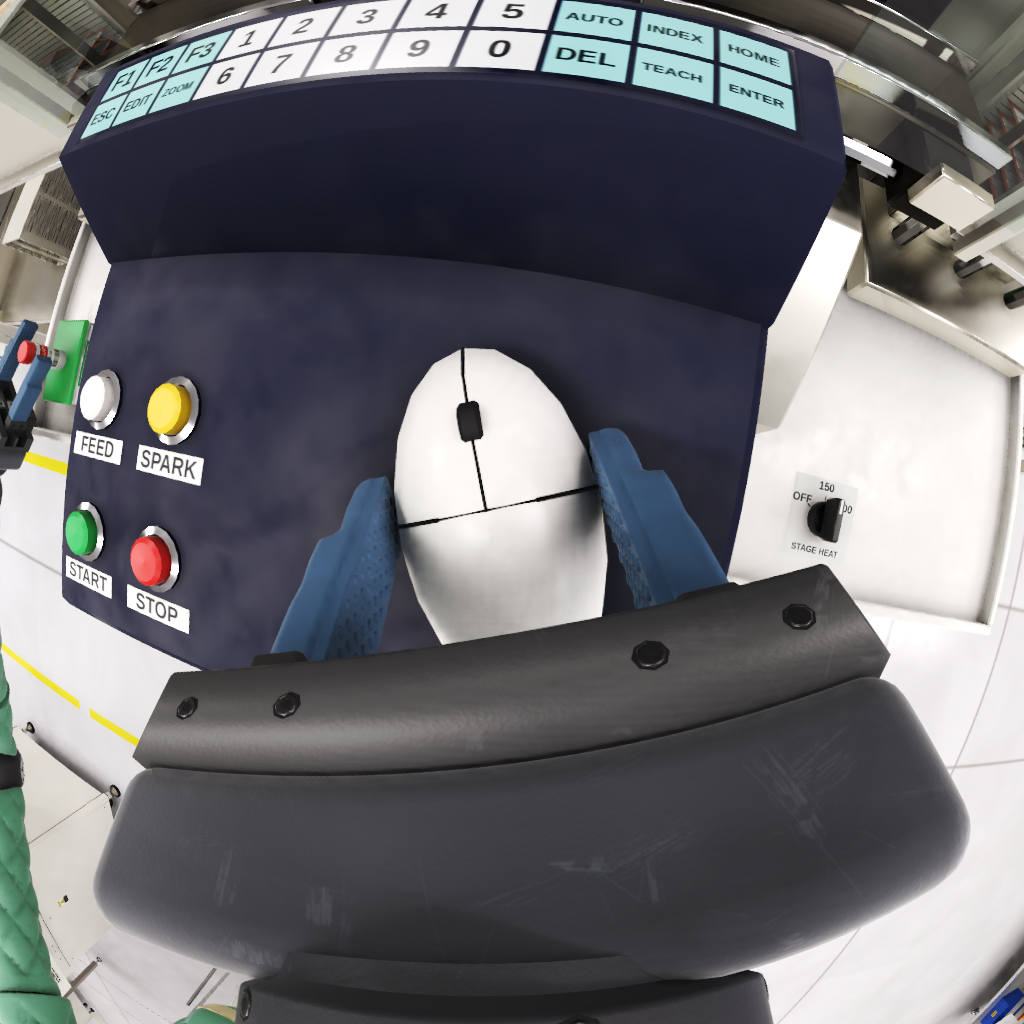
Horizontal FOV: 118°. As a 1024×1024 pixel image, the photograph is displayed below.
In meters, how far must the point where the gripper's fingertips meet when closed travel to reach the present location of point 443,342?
0.050

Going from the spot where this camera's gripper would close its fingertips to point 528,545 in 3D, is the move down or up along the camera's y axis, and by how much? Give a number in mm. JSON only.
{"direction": "down", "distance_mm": 18}

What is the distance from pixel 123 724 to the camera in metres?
1.350

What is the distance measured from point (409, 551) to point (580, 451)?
5.5 centimetres

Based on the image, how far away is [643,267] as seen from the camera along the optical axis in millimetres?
143

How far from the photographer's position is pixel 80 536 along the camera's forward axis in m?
0.165

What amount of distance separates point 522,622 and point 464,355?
0.076 metres

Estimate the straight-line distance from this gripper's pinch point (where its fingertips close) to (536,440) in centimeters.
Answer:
2.9

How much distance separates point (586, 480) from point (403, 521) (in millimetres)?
52

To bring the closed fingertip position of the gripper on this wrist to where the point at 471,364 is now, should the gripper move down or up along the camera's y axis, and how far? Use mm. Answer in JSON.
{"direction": "up", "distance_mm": 32}

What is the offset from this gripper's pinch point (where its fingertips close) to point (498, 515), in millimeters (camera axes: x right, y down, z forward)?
(3, 10, -28)

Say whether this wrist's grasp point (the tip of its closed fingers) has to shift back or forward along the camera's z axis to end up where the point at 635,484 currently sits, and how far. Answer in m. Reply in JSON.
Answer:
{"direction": "back", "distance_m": 0.039}

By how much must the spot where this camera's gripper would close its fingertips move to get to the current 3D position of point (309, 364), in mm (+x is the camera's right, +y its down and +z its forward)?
(-66, -43, 10)

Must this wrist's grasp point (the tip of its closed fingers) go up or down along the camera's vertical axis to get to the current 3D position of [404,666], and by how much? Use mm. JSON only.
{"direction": "down", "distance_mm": 31}

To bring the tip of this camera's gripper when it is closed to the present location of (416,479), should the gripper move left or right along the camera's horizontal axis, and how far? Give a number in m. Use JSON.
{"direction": "left", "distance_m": 0.020}

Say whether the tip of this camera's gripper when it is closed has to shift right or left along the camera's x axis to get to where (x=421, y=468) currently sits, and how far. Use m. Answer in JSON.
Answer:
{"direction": "left", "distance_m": 0.018}

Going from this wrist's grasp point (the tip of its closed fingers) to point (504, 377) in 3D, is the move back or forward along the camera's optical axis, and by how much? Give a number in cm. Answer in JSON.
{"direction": "back", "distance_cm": 2.0}

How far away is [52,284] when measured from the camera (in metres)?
0.575

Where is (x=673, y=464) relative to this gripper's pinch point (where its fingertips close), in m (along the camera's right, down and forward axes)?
(0.058, -0.006, 0.002)

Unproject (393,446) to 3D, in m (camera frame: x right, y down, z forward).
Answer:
(-0.039, -0.022, 0.161)
